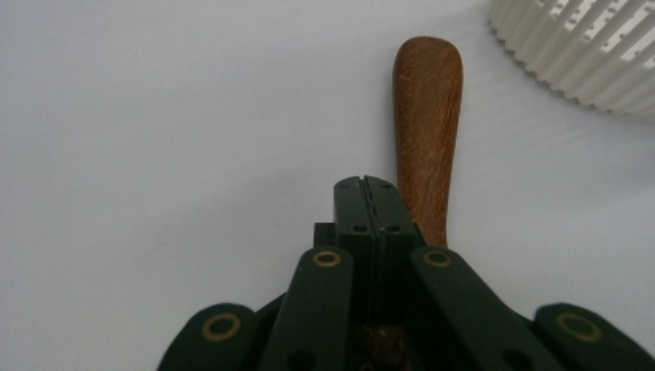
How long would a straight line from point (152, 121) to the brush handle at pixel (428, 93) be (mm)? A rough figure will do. 127 mm
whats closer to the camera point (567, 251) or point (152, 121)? point (567, 251)
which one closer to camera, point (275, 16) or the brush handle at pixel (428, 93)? the brush handle at pixel (428, 93)
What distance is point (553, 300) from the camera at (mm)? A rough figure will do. 124 mm
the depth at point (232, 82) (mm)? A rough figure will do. 165 mm
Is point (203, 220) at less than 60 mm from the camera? no
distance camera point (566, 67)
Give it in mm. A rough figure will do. 145 mm
